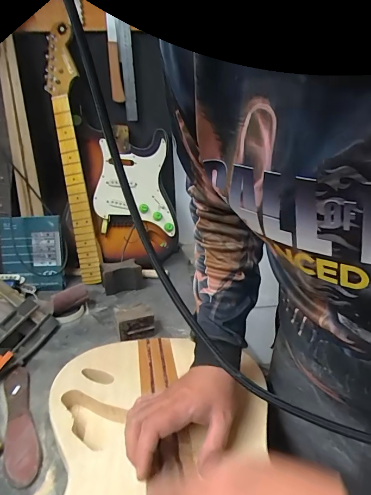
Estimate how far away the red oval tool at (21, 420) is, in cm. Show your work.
Edge pixels: (22, 367), (22, 488)
Real span parallel to the image plane ≈ 17.4 cm
Span in the image = 488 − 367 = 121 px
Focal length ≈ 350 px
Depth = focal length × real span ÷ span in the image = 350 × 17.4 ÷ 121 = 50.3 cm
